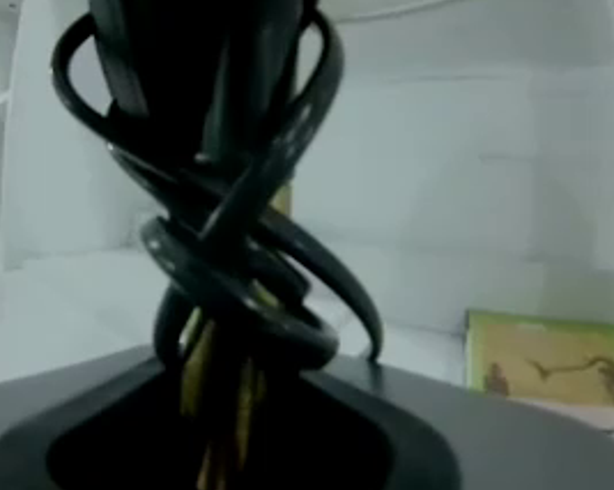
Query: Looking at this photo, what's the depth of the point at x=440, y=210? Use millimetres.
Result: around 375 mm
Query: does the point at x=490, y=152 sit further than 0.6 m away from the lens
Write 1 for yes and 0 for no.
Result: 0
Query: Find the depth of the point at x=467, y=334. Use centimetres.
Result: around 30.9 cm
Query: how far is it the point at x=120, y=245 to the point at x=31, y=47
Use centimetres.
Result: around 35.3 cm
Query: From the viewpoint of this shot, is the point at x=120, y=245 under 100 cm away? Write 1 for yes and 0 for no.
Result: 1
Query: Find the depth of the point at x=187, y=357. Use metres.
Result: around 0.097 m
